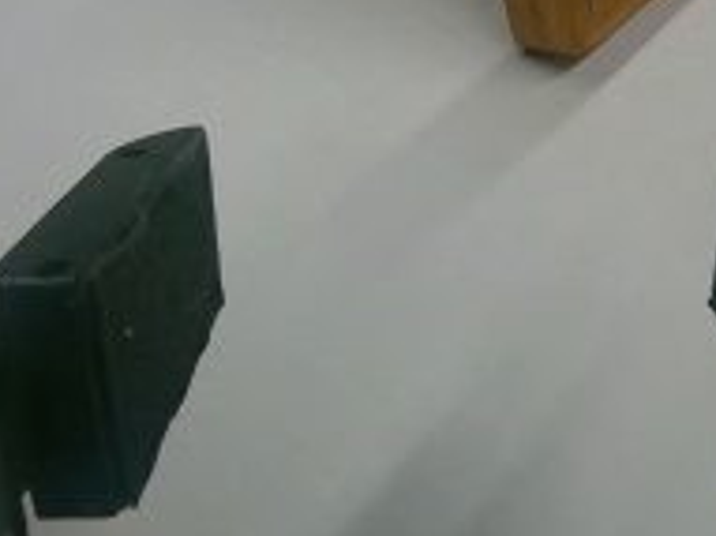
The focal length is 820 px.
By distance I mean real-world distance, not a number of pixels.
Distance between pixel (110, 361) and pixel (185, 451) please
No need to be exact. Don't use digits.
seven centimetres
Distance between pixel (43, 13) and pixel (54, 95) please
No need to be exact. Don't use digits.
three centimetres
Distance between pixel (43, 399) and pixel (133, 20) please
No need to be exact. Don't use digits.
sixteen centimetres
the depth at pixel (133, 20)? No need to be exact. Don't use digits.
twenty-two centimetres
